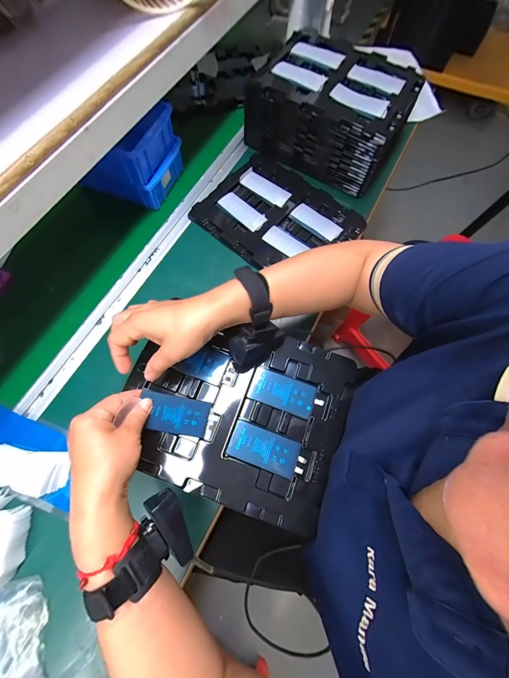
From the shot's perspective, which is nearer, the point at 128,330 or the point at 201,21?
the point at 128,330

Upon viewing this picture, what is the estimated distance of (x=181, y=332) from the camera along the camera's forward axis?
0.29 meters

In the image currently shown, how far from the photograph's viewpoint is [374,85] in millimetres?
520

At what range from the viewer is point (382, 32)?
5.010ft

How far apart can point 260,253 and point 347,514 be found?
0.41 metres

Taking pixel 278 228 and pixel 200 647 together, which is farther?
pixel 278 228

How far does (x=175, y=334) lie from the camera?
0.939 feet

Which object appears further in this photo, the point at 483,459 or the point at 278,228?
the point at 278,228

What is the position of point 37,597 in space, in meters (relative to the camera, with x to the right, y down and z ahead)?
(-0.266, 0.317, 0.349)

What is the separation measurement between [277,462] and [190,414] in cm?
12.1

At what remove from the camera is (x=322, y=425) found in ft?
1.16

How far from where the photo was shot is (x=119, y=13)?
0.37 m

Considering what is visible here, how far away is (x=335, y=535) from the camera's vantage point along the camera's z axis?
267 mm

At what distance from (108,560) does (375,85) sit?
78.7cm

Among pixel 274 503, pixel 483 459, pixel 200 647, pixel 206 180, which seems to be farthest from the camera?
pixel 206 180

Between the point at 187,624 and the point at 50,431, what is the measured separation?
308 mm

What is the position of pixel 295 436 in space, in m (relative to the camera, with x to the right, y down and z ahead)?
(0.051, 0.122, 0.354)

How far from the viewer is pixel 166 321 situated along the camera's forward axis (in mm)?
286

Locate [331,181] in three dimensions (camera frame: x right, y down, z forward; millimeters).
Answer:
(155, -319, 574)

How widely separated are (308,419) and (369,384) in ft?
0.28

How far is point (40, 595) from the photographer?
350 mm

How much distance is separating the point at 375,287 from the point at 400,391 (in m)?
0.13

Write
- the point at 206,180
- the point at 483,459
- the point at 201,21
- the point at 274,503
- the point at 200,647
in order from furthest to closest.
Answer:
the point at 206,180, the point at 201,21, the point at 274,503, the point at 200,647, the point at 483,459
